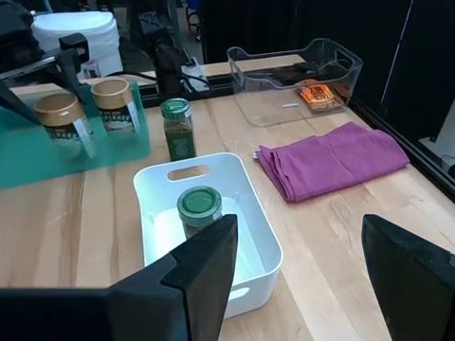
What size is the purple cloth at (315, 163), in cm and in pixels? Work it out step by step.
Actual size ≈ 23.8 cm
Edge pixels: (268, 176), (396, 142)
Size in pixels = sqrt((396 - 268)^2 + (176 - 142)^2) = 132 px
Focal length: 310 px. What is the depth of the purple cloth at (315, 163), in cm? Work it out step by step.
Distance from the camera = focal length * actual size / size in pixels = 310 * 23.8 / 132 = 55.9 cm
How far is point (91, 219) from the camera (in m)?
0.432
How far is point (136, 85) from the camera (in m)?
0.603
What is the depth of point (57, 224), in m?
0.425
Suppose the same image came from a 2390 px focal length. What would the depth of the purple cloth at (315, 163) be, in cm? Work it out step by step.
Distance from the camera = focal length * actual size / size in pixels = 2390 * 23.8 / 132 = 430.9 cm
